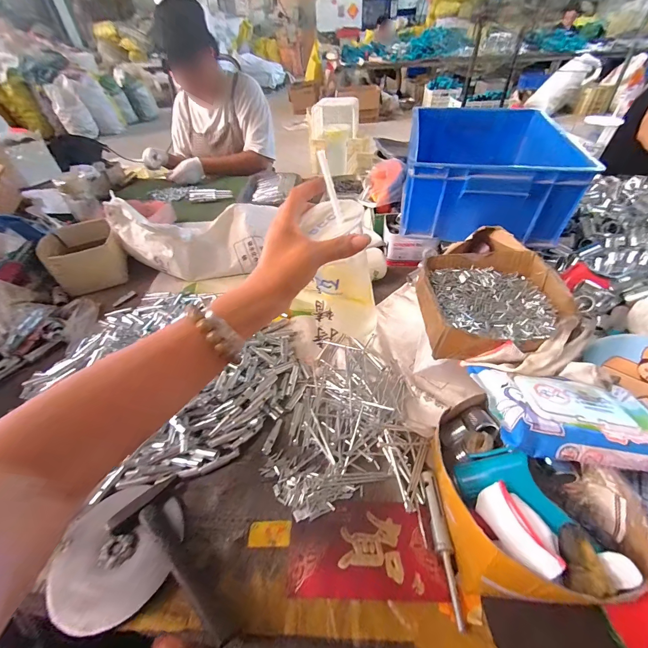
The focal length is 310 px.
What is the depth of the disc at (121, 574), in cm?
33.4
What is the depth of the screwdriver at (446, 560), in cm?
32.8
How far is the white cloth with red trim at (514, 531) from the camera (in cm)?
26.6
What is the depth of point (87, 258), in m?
0.706
